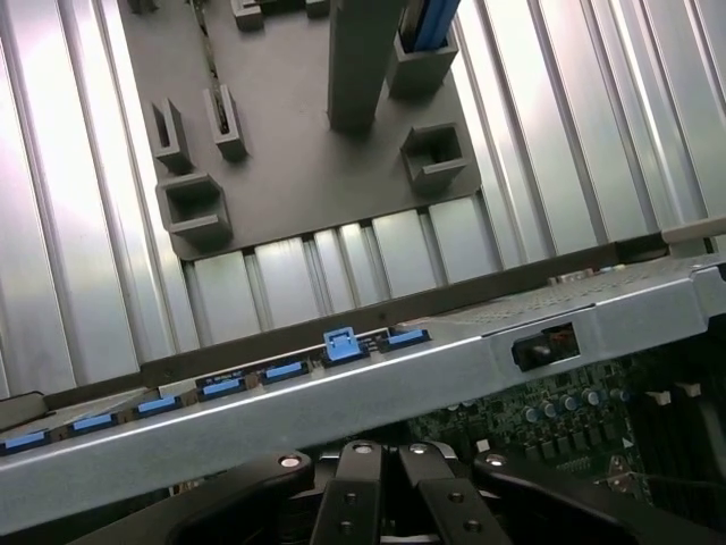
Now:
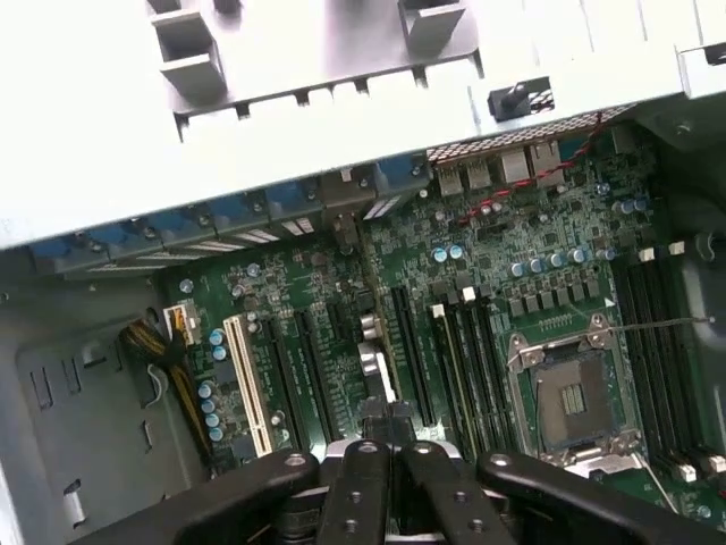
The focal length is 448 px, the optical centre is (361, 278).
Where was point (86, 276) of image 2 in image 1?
hidden
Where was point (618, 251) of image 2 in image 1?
[633, 390]
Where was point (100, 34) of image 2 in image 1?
[110, 183]
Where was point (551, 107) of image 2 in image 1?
[577, 354]
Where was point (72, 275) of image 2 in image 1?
hidden
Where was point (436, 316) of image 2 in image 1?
hidden
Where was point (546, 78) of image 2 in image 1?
[569, 324]
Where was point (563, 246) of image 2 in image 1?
[576, 387]
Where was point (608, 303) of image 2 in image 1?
[627, 444]
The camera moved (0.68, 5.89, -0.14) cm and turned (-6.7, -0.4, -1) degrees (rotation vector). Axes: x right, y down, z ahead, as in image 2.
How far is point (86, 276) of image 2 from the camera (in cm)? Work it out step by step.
Match in image 1: hidden, so can't triangulate
Depth ≈ 18.9 cm
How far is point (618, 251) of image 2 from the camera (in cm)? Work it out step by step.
Match in image 1: (633, 390)
Lens distortion: small
Corrected for the turn = (633, 390) rotated by (6.7, 0.4, 1) degrees = (630, 341)
Parallax in y = 341 - 251 = 90 px
Pixels from centre = 341 - 278 = 63 px
Depth = (focal length × move down - pixels from centre × move ahead) / parallax = (448 × 5.89 - 63 × (-0.14)) / 90 = (2638.72 - (-8.82)) / 90 = 2647.54 / 90 = 29.4 cm
